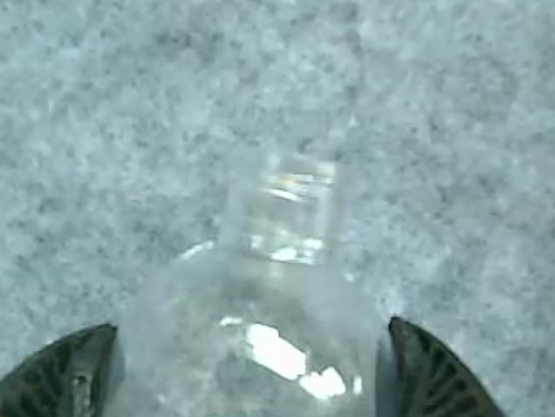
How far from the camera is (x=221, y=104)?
124mm

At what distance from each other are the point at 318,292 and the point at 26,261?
47 mm

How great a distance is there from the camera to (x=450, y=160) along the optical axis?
0.131m

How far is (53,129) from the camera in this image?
0.121 m

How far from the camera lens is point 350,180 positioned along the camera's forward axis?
12.9cm

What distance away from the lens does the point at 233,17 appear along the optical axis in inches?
4.86

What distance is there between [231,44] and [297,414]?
60mm

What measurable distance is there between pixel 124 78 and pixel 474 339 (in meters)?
0.074

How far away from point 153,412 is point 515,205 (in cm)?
6.9

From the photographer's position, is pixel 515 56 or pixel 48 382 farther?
pixel 515 56

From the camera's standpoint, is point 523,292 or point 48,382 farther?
point 523,292

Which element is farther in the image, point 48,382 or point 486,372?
point 486,372

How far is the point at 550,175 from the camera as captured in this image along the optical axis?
0.439ft

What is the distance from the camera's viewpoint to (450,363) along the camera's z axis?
109 millimetres

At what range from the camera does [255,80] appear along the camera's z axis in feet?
0.410

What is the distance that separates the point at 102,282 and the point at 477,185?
0.065m

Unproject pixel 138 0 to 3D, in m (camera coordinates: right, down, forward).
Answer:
(-0.022, -0.033, 0.121)

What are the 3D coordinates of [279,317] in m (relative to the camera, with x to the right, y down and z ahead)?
(0.000, 0.017, 0.120)

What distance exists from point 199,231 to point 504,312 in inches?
2.14

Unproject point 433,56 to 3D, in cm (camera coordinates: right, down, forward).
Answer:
(2.6, -2.5, 12.9)

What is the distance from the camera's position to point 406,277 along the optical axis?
0.432 ft
